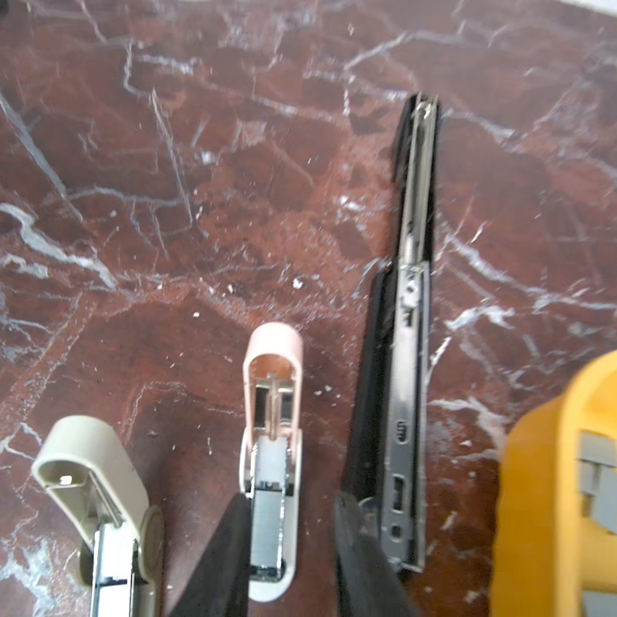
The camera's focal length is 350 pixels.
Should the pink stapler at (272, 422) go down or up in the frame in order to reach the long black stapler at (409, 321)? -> Up
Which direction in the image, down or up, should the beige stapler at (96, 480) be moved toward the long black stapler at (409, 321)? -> Up
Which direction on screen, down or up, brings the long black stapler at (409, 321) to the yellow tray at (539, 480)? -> Down
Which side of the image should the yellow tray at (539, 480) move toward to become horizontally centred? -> Left
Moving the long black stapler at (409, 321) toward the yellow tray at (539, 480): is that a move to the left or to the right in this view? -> Right
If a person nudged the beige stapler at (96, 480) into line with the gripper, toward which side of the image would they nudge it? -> Right
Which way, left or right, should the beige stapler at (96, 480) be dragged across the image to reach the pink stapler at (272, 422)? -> Right
